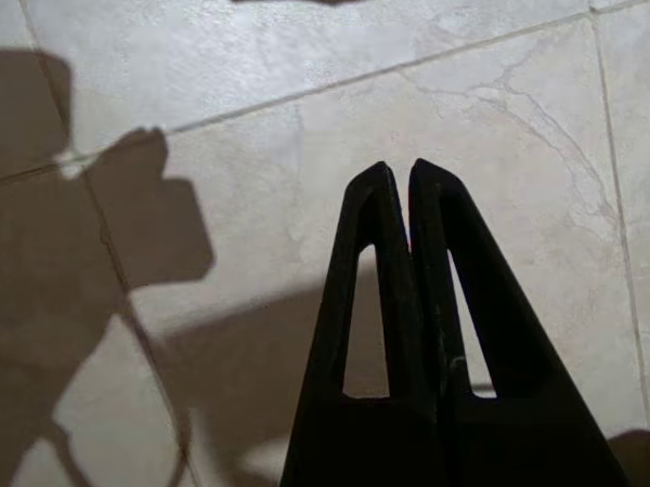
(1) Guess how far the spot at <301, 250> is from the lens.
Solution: That's 39.9 cm.
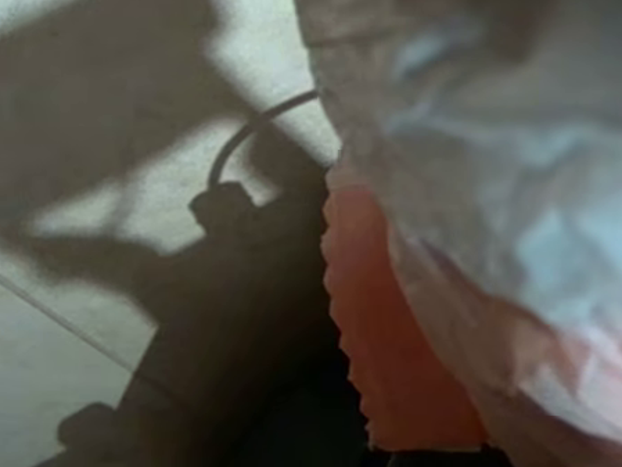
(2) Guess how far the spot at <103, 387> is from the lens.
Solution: That's 54.5 cm.
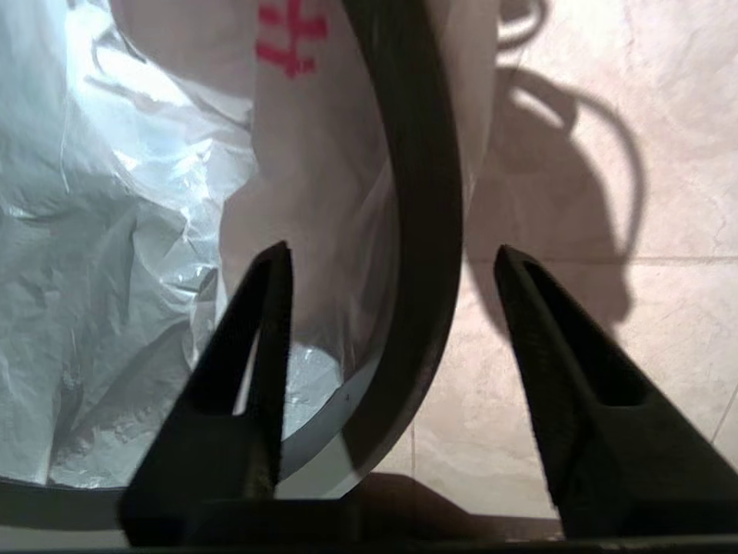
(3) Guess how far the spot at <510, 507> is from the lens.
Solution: That's 59.6 cm.
